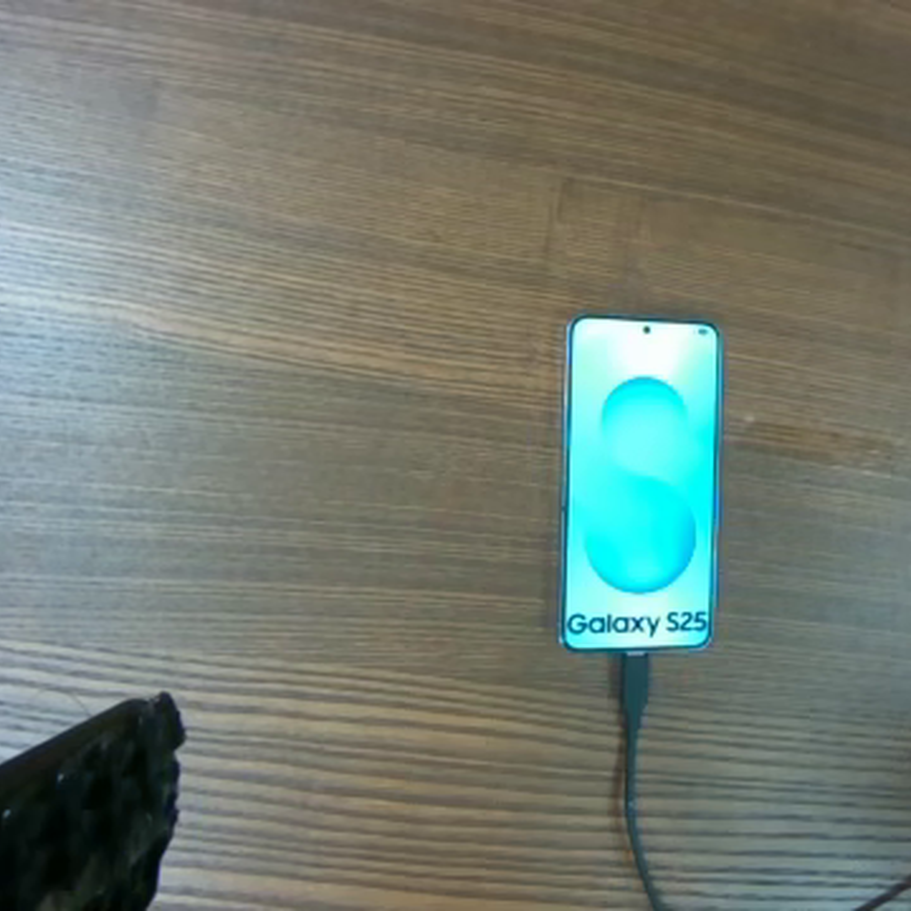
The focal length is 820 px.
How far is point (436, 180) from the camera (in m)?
0.342
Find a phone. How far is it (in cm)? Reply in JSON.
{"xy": [644, 363], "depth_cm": 35.7}
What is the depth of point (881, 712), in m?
0.398
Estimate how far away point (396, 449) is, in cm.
34.1
